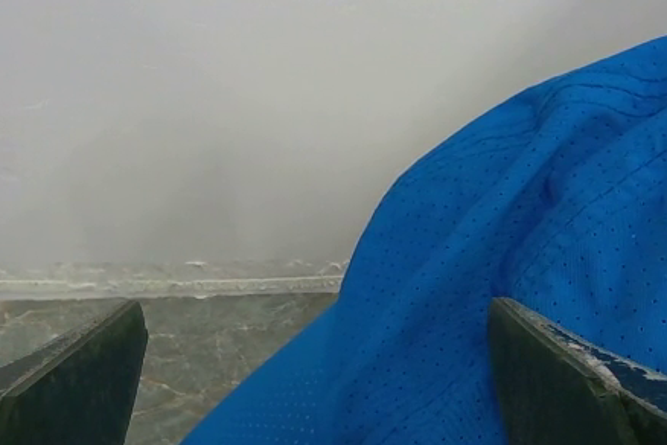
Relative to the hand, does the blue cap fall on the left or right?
Right

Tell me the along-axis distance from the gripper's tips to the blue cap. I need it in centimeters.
2.3 centimetres

